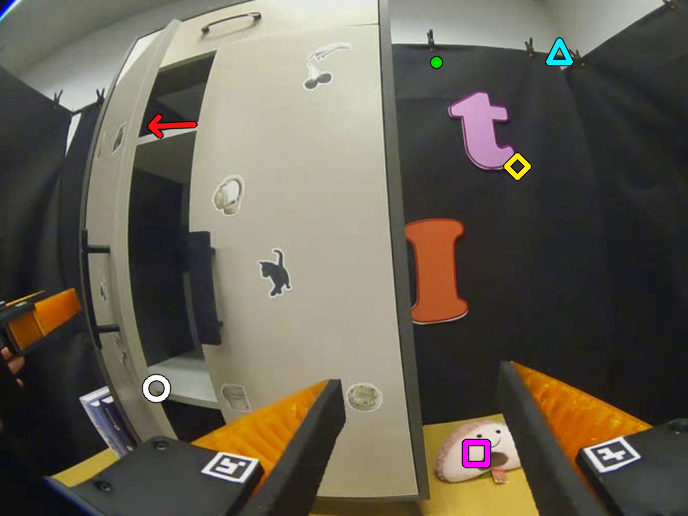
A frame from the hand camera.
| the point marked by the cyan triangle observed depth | 82.5 centimeters |
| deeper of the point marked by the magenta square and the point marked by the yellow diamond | The point marked by the yellow diamond |
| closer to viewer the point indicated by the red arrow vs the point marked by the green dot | The point indicated by the red arrow |
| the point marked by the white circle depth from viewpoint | 49.5 centimeters |
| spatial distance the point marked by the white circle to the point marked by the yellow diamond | 110.4 centimeters |
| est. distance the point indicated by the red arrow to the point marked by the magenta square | 109.8 centimeters |
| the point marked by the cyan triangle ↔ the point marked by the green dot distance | 53.9 centimeters |
